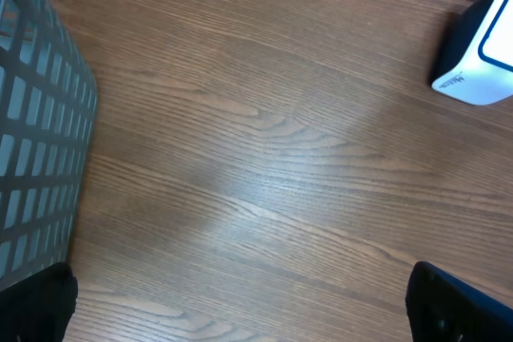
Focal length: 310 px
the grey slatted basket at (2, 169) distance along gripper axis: 9 cm.
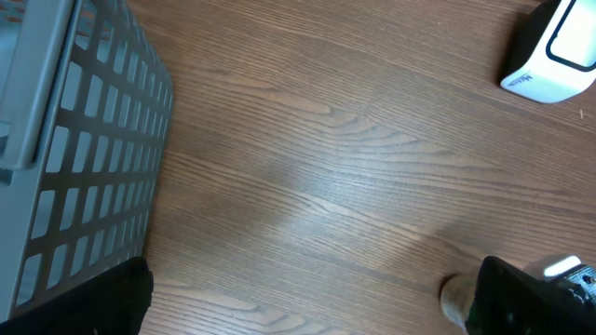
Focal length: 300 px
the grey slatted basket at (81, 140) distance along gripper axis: 10 cm.
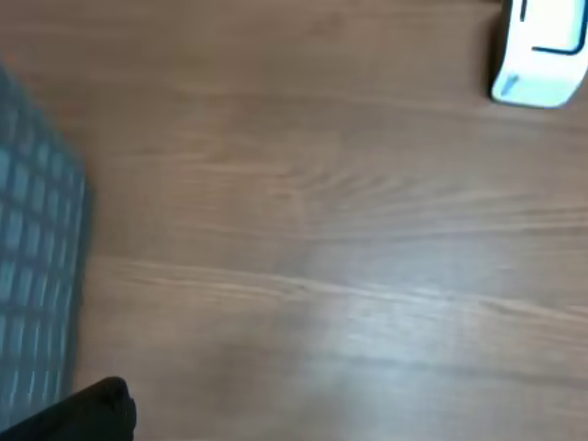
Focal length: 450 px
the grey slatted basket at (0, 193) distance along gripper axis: 20 cm.
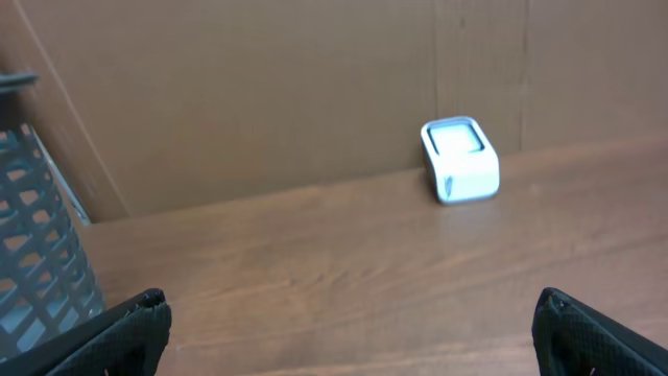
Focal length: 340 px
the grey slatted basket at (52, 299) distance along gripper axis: 15 cm.
